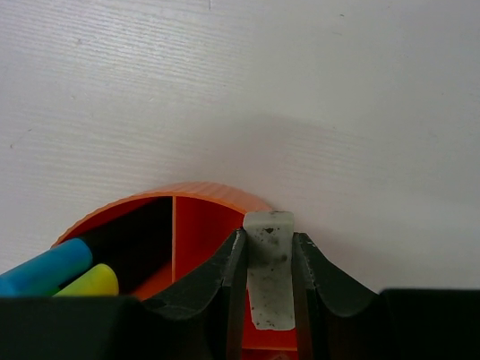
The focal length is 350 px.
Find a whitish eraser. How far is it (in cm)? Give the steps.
Position in the image: (270, 281)
Opposite edges: (268, 211), (270, 329)
Apparent span = sqrt((270 - 268)^2 + (329 - 211)^2) = 118 px
True span ≈ 5.2 cm
Distance = focal length * true span / apparent span = 350 * 5.2 / 118 = 15.4 cm
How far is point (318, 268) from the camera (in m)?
0.099
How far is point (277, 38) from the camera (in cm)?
24.4
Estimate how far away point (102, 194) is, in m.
0.256
